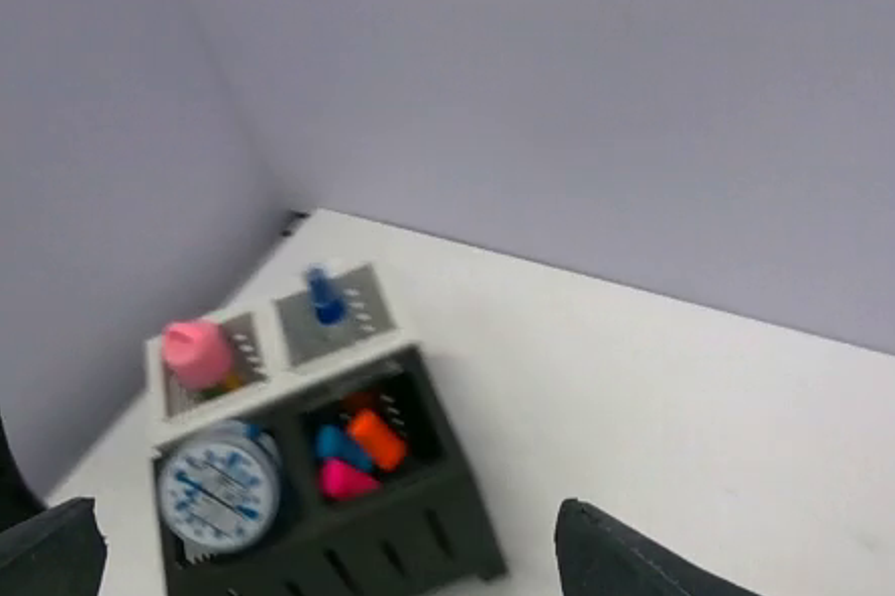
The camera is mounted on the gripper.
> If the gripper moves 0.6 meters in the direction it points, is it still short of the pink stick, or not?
nope
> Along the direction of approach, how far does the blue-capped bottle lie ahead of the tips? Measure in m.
about 0.334 meters
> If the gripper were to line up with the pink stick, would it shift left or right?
left
